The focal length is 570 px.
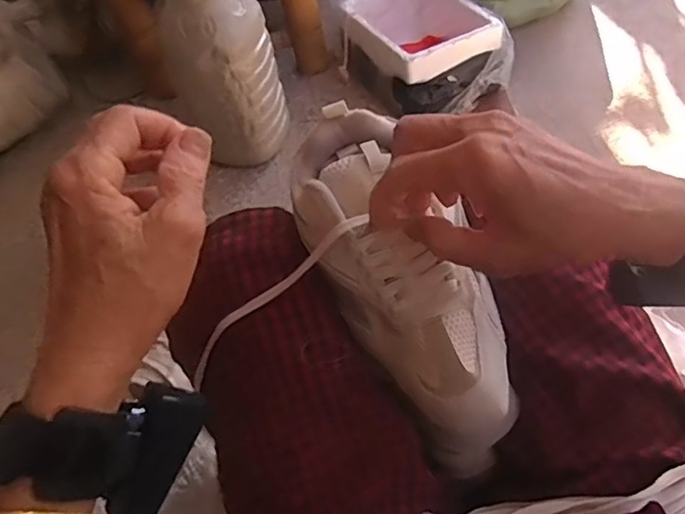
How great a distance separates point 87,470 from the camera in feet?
0.83

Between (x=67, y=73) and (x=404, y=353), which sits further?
(x=67, y=73)

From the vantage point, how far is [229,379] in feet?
1.25

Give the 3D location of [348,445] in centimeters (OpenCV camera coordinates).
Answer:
(0.5, 11.8, 35.4)

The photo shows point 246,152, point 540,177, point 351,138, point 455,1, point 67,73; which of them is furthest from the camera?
point 67,73

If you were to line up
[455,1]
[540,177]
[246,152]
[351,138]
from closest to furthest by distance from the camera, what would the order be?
[540,177]
[351,138]
[246,152]
[455,1]

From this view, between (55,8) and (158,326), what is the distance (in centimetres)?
167.7

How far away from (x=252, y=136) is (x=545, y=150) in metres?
0.99

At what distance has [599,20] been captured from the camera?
1.56 metres

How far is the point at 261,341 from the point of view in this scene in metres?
0.37

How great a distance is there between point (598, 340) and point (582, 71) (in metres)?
1.25

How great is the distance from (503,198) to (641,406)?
0.619ft

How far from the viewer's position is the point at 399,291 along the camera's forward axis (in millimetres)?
353

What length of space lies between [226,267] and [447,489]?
0.22 metres

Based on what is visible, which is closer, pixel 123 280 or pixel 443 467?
pixel 123 280

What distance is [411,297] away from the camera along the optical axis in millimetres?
352

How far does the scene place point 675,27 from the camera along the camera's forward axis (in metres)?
1.50

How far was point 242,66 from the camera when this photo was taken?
111.5 cm

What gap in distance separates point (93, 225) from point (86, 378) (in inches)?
2.61

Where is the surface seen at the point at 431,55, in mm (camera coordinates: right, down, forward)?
(191, -416, 1175)

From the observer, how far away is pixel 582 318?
0.36 m

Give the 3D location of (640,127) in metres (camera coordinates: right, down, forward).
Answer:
(0.697, -0.301, 1.254)
